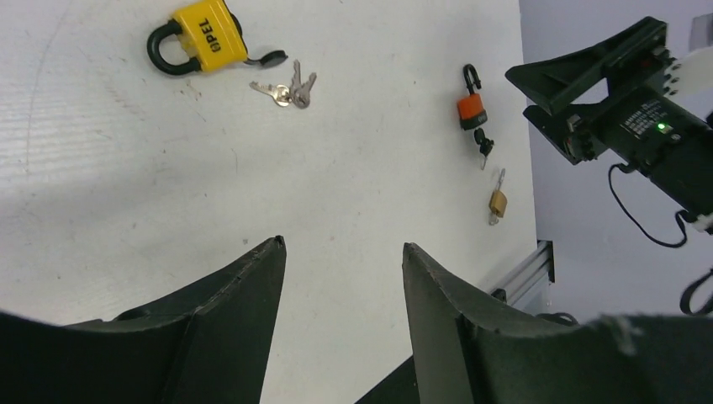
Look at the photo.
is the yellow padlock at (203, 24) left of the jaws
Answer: yes
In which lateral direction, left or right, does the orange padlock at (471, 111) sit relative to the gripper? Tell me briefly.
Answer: Confirmed: right.
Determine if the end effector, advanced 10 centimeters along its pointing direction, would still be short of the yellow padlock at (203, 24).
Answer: yes
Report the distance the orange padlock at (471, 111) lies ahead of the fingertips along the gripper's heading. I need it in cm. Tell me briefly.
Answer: Something like 34.2 centimeters.
